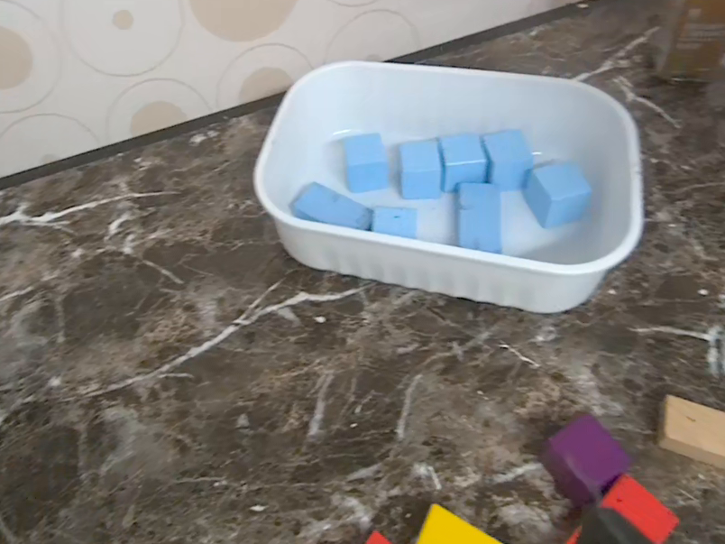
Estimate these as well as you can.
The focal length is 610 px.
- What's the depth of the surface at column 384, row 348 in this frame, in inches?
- 16.4 inches
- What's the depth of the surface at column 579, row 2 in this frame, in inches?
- 25.5 inches
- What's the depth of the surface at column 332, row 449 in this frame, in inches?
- 15.0 inches
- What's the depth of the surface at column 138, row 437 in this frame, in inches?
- 15.2 inches
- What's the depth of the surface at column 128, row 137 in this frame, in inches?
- 22.2 inches
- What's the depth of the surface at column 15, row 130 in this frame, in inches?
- 20.3 inches
